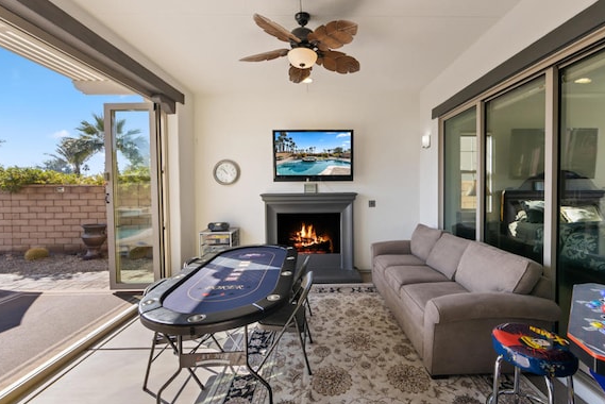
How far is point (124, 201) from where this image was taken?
3728 millimetres

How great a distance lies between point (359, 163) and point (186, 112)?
2.71 meters

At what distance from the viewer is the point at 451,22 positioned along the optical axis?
2.32 metres

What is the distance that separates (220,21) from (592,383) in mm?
3860

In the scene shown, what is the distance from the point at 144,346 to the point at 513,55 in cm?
407

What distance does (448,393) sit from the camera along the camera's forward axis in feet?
5.85

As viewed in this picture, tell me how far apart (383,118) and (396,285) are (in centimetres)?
269

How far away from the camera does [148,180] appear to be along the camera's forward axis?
148 inches

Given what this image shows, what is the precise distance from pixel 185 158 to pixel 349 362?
11.0 feet

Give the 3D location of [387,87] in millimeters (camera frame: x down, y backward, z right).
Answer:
(-1731, -3964, 1297)

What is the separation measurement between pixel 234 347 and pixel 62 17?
2915 millimetres

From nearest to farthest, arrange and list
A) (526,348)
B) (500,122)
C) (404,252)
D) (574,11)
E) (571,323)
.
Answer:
(571,323) → (526,348) → (574,11) → (500,122) → (404,252)

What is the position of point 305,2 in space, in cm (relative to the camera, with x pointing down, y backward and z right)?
(-158, -210, 3)

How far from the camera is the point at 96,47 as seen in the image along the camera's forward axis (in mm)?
2400

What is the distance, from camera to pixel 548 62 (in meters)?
1.87

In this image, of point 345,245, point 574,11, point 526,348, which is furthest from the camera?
point 345,245

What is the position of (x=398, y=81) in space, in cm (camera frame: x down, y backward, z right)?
(-172, -372, 137)

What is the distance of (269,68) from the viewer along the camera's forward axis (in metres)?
3.32

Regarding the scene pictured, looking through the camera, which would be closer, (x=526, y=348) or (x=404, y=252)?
(x=526, y=348)

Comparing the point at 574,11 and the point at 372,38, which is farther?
the point at 372,38

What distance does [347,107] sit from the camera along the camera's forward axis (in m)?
4.19

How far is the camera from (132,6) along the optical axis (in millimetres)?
2228

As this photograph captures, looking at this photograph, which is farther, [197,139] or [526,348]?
[197,139]
